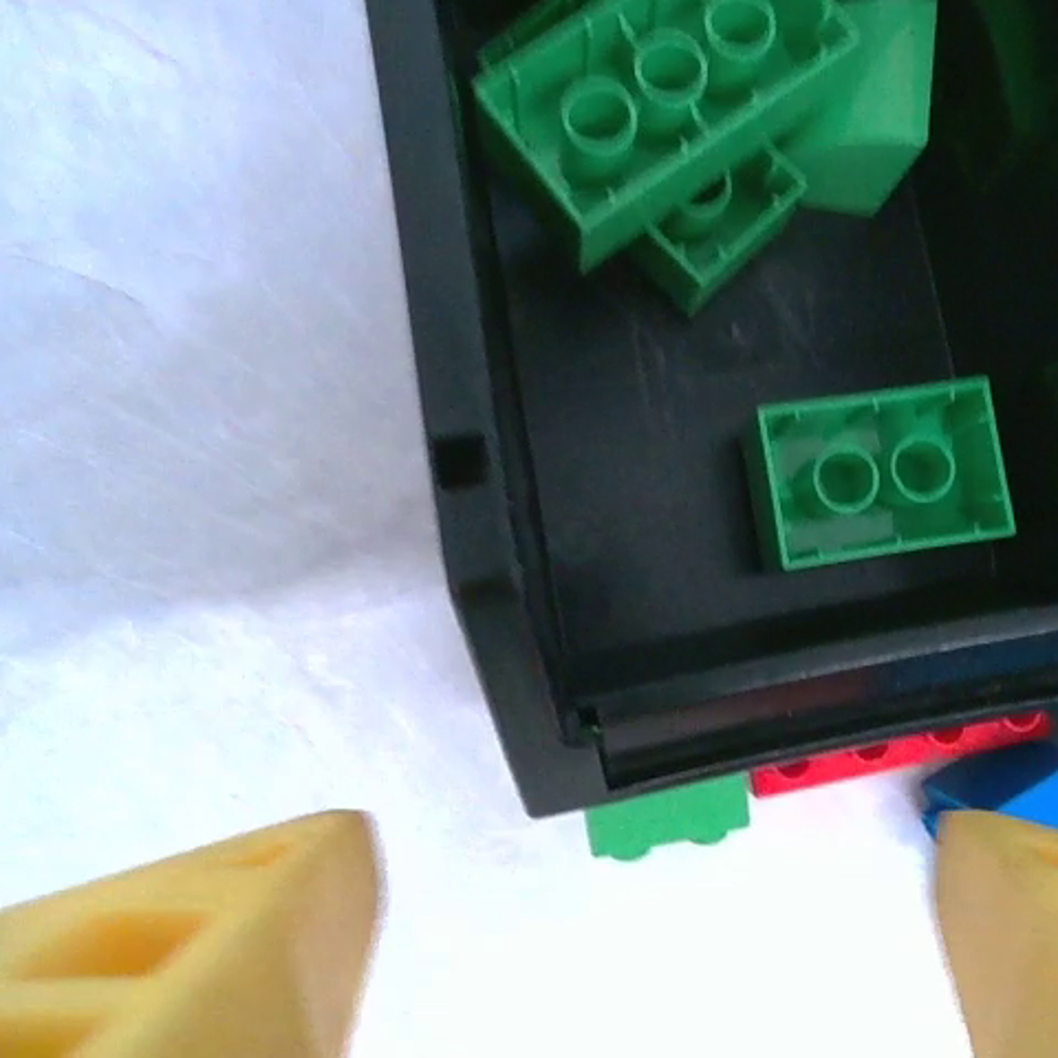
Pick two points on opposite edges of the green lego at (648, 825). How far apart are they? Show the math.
Real span ~ 3.1 cm
Edge pixels: (588, 839), (747, 803)
Span in pixels = sqrt((747 - 588)**2 + (839 - 803)**2) = 163 px
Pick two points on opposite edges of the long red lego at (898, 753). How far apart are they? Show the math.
Real span ~ 6.4 cm
Edge pixels: (750, 784), (1050, 722)
Span in pixels = sqrt((1050 - 750)**2 + (784 - 722)**2) = 306 px
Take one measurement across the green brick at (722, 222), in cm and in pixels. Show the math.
Real span ~ 3.5 cm
Edge pixels: (659, 282), (788, 161)
Span in pixels = sqrt((788 - 659)**2 + (282 - 161)**2) = 177 px
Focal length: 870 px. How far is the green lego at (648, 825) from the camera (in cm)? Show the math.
Distance = focal length * real span / span in pixels = 870 * 3.1 / 163 = 16.5 cm
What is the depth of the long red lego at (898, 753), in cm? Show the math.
Distance = focal length * real span / span in pixels = 870 * 6.4 / 306 = 18.2 cm
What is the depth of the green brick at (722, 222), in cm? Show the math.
Distance = focal length * real span / span in pixels = 870 * 3.5 / 177 = 17.2 cm
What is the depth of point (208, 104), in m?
0.190
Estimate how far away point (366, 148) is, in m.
0.193
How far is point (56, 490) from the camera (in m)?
0.181
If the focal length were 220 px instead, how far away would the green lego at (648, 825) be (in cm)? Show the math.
Distance = focal length * real span / span in pixels = 220 * 3.1 / 163 = 4.2 cm
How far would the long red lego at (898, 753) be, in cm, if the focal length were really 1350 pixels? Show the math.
Distance = focal length * real span / span in pixels = 1350 * 6.4 / 306 = 28.2 cm
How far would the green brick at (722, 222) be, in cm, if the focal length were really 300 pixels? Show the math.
Distance = focal length * real span / span in pixels = 300 * 3.5 / 177 = 5.9 cm
